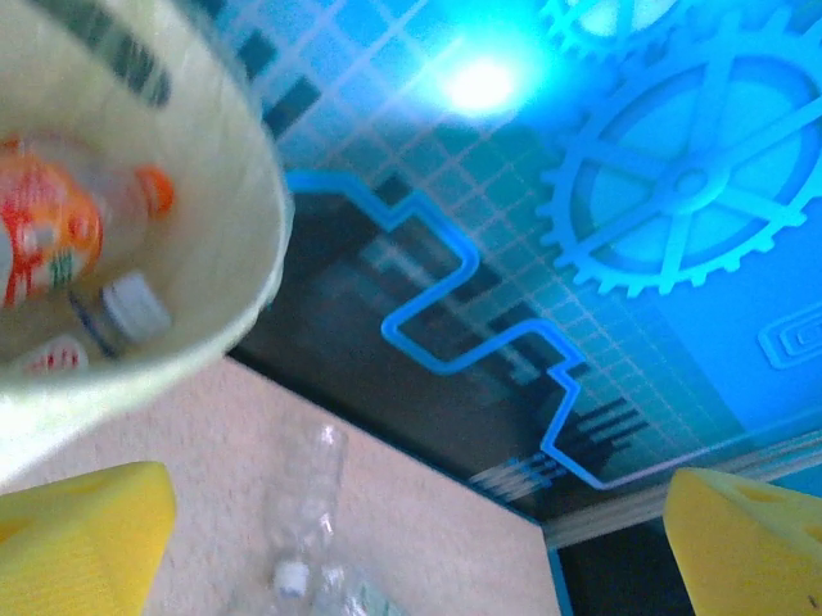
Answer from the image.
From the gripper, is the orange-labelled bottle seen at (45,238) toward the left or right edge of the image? left
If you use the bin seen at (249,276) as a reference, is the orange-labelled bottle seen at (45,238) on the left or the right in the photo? left
